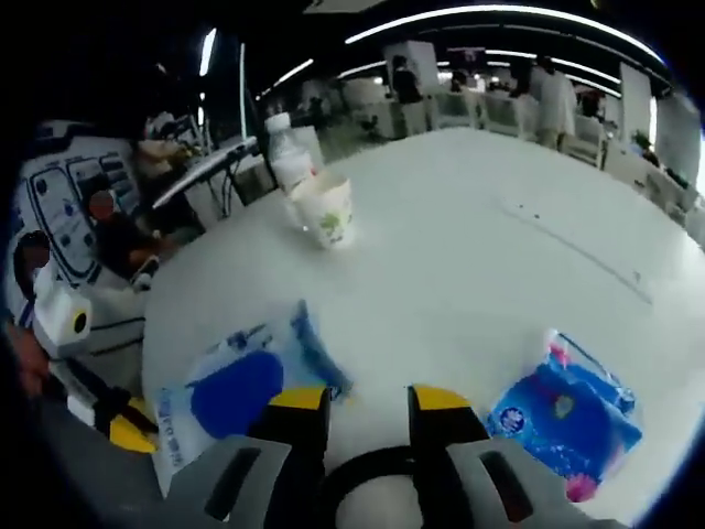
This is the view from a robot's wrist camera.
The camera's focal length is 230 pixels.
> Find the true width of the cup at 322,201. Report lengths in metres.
0.062 metres.
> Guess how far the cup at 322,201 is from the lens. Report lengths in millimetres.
236 millimetres.
